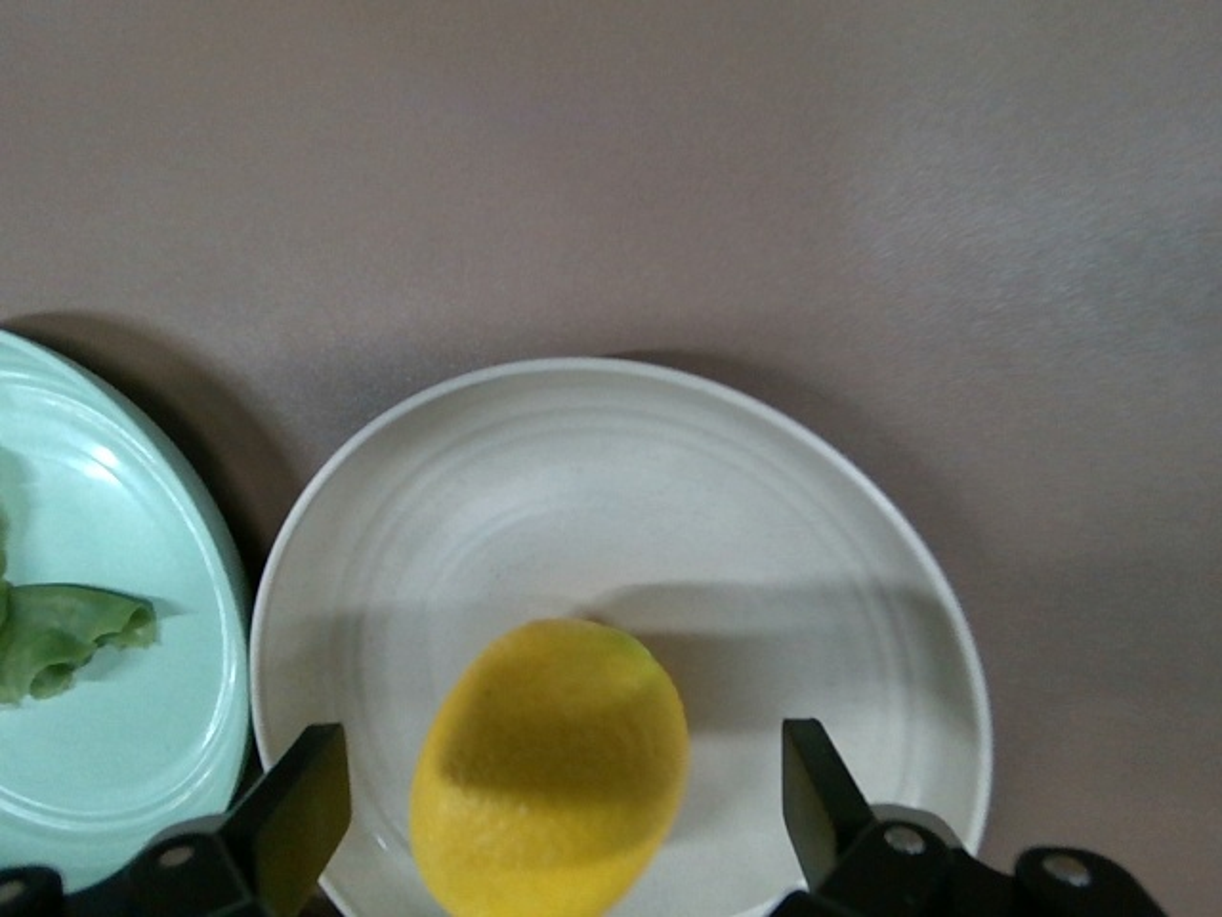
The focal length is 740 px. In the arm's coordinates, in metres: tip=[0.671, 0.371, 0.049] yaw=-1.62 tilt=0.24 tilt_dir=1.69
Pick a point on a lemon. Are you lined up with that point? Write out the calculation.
Lemon: pixel (548, 778)
Where the gripper would land: (567, 730)
Error right in the picture: about 0.000 m
Error up in the picture: about -0.004 m
Picture right, in the arm's axes = (cos(yaw), sin(yaw)) = (cos(-1.62), sin(-1.62)) = (-0.049, -0.999)
Picture up, in the arm's axes = (-sin(yaw), cos(yaw)) = (0.999, -0.049)
Move = error right * picture right + error up * picture up = 0.000 * (-0.049, -0.999) + (-0.004) * (0.999, -0.049) = (-0.004, 0.000) m
New position = tip + move = (0.671, 0.371) + (-0.004, 0.000) = (0.667, 0.371) m
Length of the move = sqrt((-0.004)^2 + 0.000^2) = 0.004 m
Lined up (within 0.02 m)? 0.004 < 0.02, so yes
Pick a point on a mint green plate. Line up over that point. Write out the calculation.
Mint green plate: pixel (125, 755)
Where the gripper would land: (567, 730)
Error right in the picture: about -0.173 m
Error up in the picture: about -0.053 m
Picture right, in the arm's axes = (cos(yaw), sin(yaw)) = (cos(-1.62), sin(-1.62)) = (-0.049, -0.999)
Picture up, in the arm's axes = (-sin(yaw), cos(yaw)) = (0.999, -0.049)
Move = error right * picture right + error up * picture up = -0.173 * (-0.049, -0.999) + (-0.053) * (0.999, -0.049) = (-0.044, 0.175) m
New position = tip + move = (0.671, 0.371) + (-0.044, 0.175) = (0.627, 0.546) m
Length of the move = sqrt((-0.044)^2 + 0.175^2) = 0.180 m
Lined up to begin with (within 0.02 m)? 0.180 >= 0.02, so no
